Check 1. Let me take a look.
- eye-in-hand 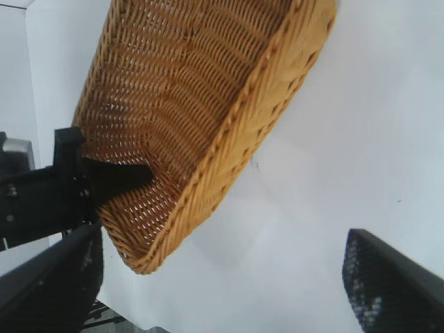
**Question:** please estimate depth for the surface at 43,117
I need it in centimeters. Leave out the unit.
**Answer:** 62.9

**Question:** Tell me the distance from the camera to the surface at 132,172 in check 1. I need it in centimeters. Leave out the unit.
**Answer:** 35.7

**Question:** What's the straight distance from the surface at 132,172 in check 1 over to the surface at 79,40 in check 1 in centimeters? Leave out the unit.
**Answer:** 27.3

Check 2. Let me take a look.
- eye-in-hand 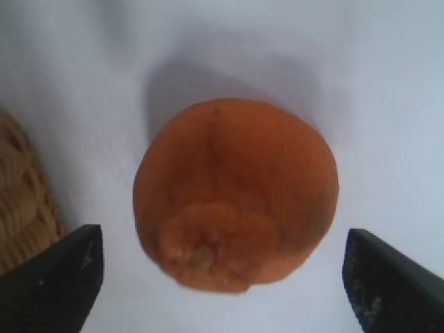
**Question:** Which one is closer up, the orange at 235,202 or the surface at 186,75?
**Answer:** orange at 235,202

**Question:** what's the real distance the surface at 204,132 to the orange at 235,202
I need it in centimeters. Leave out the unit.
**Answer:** 3.4

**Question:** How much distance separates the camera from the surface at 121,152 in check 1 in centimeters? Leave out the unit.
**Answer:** 38.3

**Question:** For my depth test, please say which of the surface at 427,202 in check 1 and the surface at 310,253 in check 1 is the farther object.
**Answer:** surface at 310,253 in check 1

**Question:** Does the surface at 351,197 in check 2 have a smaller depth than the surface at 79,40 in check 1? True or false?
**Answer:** True

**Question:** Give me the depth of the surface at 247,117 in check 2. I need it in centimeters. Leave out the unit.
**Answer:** 14.7

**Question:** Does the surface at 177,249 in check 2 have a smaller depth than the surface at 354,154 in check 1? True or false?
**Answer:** True

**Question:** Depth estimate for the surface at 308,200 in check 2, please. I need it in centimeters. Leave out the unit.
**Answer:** 13.2

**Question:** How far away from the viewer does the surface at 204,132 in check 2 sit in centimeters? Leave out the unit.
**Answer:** 13.9

